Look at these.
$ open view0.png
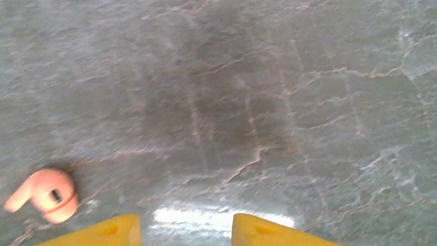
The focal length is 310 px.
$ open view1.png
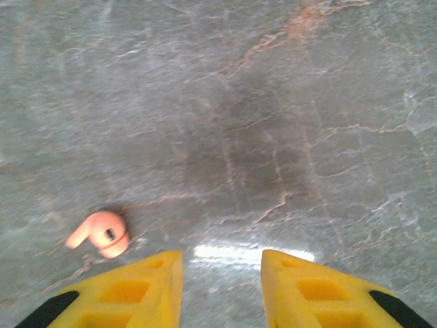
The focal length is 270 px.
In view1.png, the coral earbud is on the left.
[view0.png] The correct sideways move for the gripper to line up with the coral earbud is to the left.
